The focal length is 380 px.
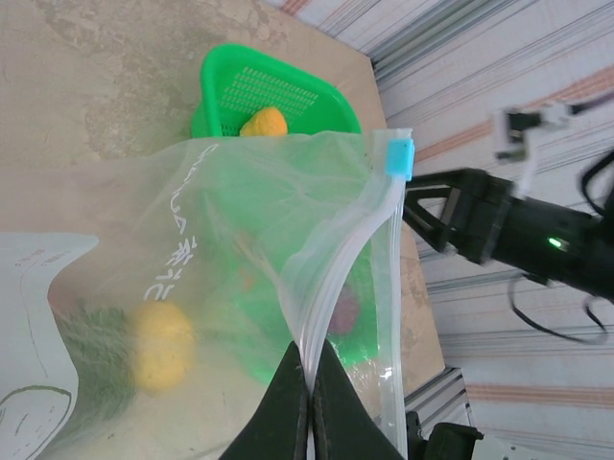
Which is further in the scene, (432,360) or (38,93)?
(432,360)

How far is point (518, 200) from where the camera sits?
0.273 meters

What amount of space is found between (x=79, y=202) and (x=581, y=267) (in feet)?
1.374

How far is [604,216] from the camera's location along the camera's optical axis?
0.810 feet

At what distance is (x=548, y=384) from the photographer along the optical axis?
687mm

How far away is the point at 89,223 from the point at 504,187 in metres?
0.357

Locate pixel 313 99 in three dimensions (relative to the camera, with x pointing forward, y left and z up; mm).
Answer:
(538, -14, 185)

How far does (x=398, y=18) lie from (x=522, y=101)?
30.7cm

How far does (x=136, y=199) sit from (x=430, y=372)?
61.6cm

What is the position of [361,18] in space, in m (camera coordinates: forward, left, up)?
(0.770, -0.120, 0.434)

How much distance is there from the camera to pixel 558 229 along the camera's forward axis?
26.2 centimetres

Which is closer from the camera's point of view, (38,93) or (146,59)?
(38,93)

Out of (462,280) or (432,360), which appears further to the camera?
(462,280)

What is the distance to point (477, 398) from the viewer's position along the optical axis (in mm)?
776

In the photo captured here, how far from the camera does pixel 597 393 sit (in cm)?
63.9

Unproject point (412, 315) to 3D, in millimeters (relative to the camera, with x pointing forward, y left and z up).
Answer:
(718, -209, -170)

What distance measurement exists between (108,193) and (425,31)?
756 millimetres

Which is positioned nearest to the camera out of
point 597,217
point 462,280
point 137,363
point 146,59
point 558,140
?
point 597,217

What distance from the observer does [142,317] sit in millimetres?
338

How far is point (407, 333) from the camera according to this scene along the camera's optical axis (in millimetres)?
681

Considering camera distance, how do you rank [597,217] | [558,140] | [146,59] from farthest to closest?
[558,140] → [146,59] → [597,217]

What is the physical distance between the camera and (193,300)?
13.86 inches

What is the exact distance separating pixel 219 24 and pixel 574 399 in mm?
868
